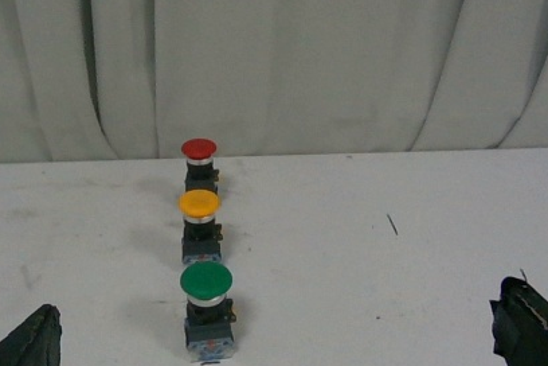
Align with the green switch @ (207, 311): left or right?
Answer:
Left
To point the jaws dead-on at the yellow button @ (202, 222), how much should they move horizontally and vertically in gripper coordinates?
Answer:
Left: 0.020 meters, down: 0.198 meters
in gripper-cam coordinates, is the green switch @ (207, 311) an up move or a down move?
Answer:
Down
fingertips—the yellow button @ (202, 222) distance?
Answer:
Approx. 0.380 meters
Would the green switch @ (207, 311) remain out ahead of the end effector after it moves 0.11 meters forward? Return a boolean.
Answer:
True
